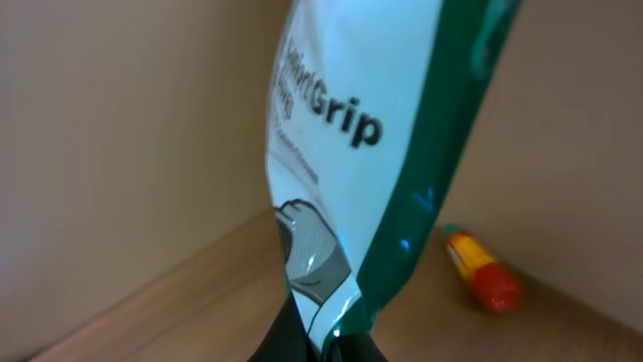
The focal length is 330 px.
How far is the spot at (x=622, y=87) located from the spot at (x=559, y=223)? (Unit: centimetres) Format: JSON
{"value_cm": 21.1}
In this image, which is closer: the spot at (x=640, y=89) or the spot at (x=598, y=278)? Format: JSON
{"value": "spot at (x=640, y=89)"}
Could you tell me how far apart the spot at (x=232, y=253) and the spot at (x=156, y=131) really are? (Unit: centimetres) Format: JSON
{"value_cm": 28.3}
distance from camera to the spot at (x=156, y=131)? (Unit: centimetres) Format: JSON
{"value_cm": 48.8}
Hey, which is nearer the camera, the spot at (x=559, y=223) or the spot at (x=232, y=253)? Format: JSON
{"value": "spot at (x=559, y=223)"}
